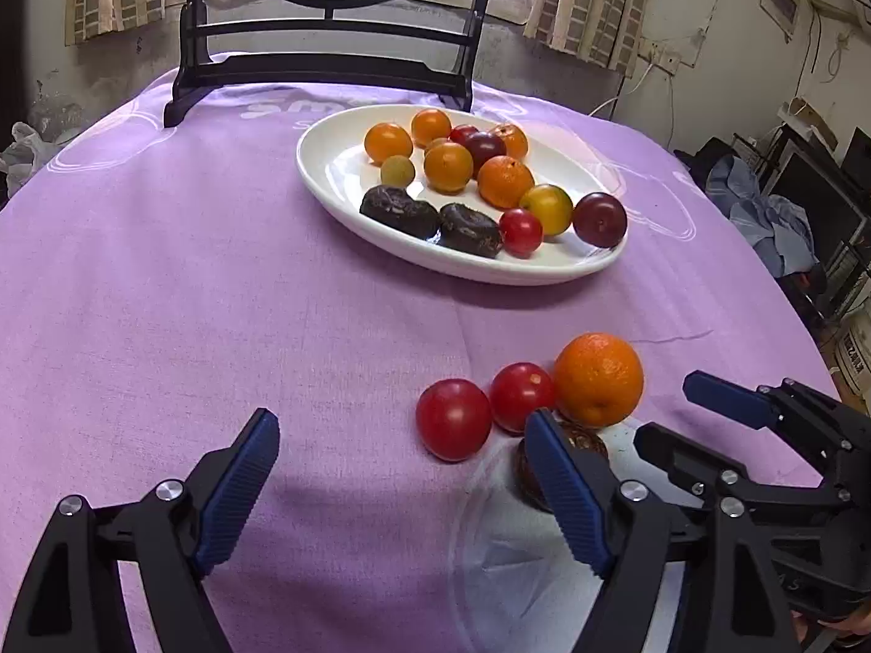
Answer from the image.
- Suppose you tipped the photo onto its side so its top edge faced right. Which of the tomato at (452, 407) or the dark brown fruit at (466, 229) would sit nearer the left edge?
- The tomato
- If you crop this photo a little at a time from the top edge, which of the tomato at (452, 407) or the dark brown fruit at (466, 229) gets cut off first?
- The dark brown fruit
